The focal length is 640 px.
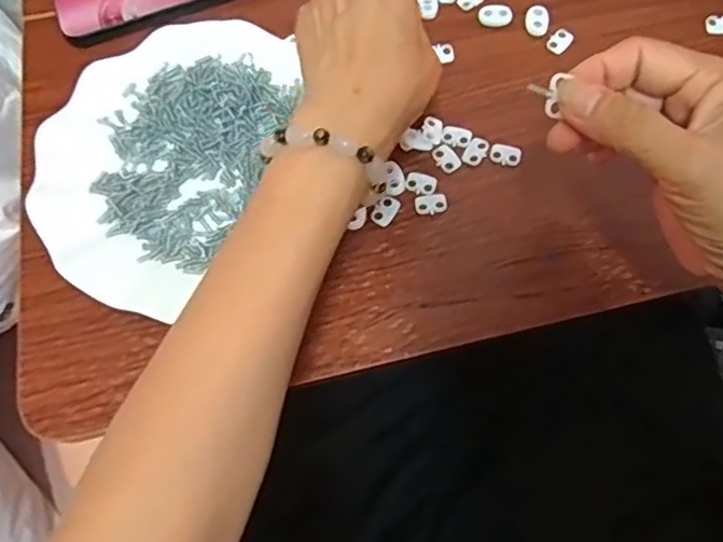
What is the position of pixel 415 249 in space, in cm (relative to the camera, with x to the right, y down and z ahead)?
(3.4, -1.4, 37.7)

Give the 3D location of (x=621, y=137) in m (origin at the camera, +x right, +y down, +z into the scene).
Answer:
(0.105, -0.054, 0.241)

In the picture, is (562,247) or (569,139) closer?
(569,139)

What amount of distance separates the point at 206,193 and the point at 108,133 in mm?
72

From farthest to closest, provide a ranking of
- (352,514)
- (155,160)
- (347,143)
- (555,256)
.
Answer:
(352,514) → (155,160) → (555,256) → (347,143)

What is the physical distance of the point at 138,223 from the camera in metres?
0.391

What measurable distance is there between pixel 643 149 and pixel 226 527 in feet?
0.710

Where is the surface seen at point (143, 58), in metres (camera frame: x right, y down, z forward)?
(-0.133, -0.135, 0.413)

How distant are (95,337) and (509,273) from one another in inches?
9.29

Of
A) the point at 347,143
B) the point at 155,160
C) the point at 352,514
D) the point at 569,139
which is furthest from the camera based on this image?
the point at 352,514

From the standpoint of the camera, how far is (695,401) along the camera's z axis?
50.8 cm

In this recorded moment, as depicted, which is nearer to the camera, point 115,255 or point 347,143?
point 347,143

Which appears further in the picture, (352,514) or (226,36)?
(352,514)

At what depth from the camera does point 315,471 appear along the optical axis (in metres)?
0.483

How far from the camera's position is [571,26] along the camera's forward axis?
1.335 feet

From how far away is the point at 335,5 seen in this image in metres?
0.330

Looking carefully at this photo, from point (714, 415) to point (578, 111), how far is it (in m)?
0.372

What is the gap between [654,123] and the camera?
0.236m

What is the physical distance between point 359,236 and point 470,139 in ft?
0.304

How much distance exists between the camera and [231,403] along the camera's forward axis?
260mm

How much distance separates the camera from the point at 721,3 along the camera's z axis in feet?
1.312

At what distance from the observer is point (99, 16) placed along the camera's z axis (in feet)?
1.453

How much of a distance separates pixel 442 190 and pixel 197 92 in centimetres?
16.5
